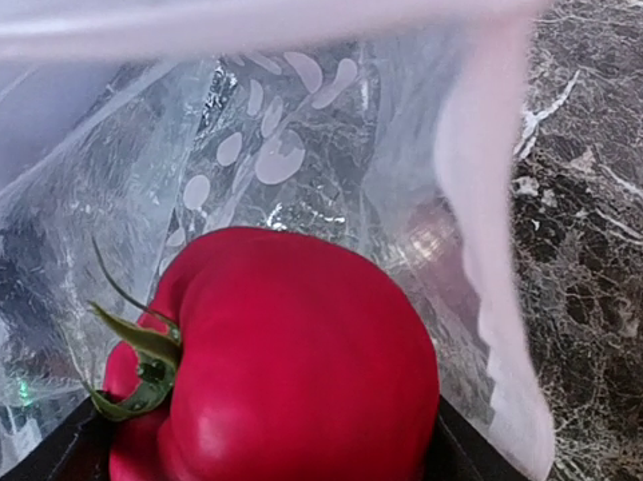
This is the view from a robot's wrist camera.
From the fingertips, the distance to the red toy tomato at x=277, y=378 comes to 3.9 centimetres.
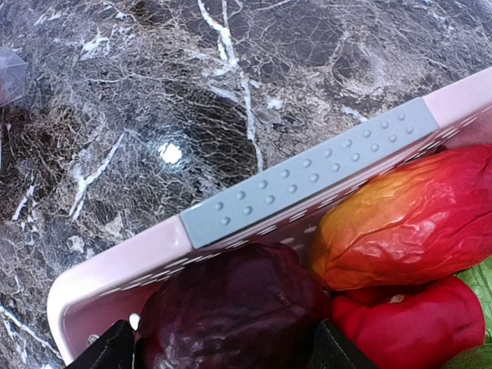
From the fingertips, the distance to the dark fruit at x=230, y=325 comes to 1.7 centimetres.
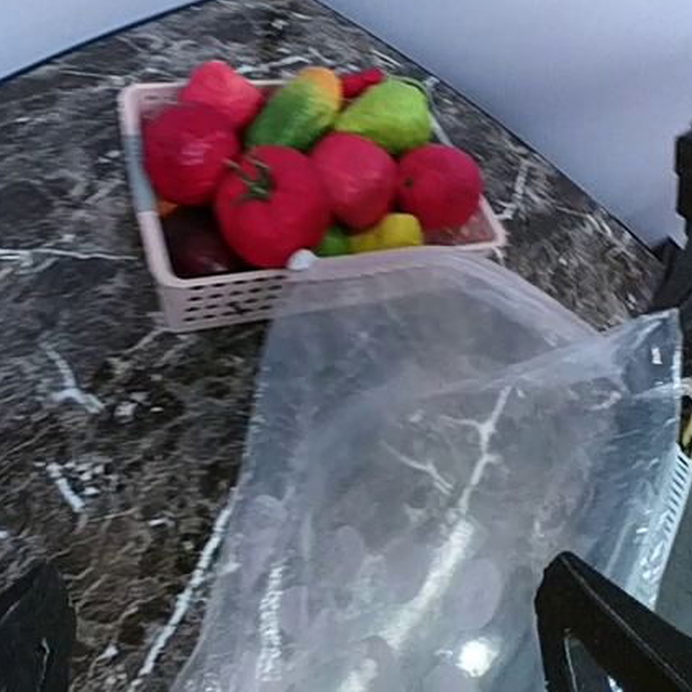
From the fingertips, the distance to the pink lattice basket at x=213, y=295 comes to 30.3 centimetres.
